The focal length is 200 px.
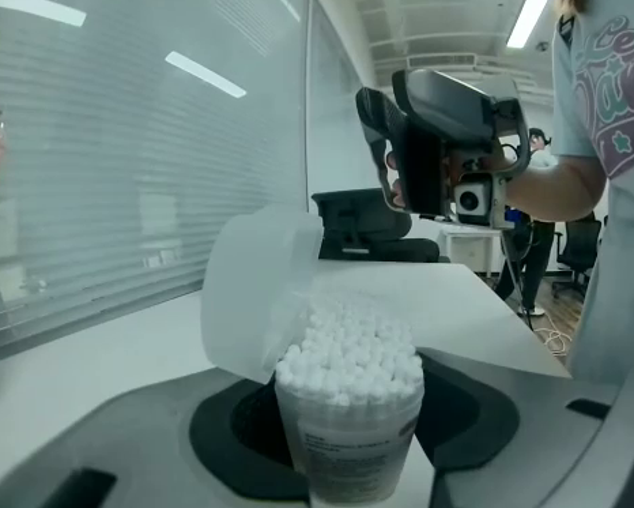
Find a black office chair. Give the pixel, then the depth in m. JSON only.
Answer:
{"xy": [374, 225], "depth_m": 0.589}

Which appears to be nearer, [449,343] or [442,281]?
[449,343]

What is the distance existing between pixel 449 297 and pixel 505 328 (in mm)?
124

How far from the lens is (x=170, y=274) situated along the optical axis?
15.98 inches

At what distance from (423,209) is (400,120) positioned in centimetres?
7.7

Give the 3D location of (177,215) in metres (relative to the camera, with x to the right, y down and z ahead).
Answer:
(-0.308, -0.081, 0.414)

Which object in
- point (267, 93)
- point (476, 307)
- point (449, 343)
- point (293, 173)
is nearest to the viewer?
point (449, 343)

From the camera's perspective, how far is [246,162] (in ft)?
1.90

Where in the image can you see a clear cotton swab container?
(348,422)

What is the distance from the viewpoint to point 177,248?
16.47 inches

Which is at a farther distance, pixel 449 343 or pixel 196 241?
pixel 196 241

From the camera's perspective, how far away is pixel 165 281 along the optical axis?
39.3cm

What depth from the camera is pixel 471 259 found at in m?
2.36

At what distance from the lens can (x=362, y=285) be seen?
42.1cm

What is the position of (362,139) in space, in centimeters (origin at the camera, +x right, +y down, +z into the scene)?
(41.4, -110.1, 177.1)

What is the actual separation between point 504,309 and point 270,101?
863 mm

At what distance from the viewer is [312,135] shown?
89.8 centimetres

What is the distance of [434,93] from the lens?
0.08m

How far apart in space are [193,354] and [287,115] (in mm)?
835
